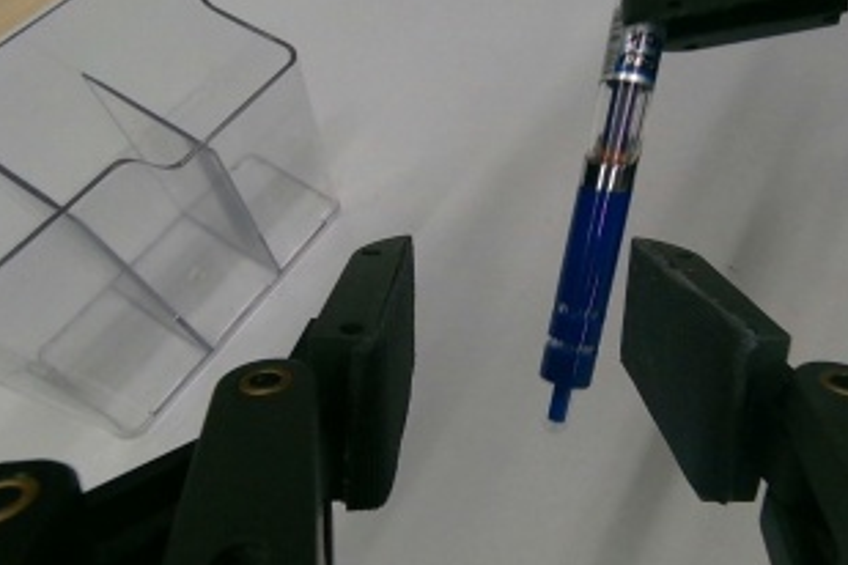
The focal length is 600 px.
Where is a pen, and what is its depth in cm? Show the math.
Location: (594, 250)
Endpoints: (575, 214), (623, 224)
Apparent size = sqrt((623 - 575)^2 + (224 - 214)^2) = 49 px
Actual size ≈ 1.0 cm
Distance = focal length * actual size / apparent size = 600 * 1.0 / 49 = 12.2 cm
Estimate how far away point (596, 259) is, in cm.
12.7
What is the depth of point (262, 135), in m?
0.195
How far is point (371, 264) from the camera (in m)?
0.098
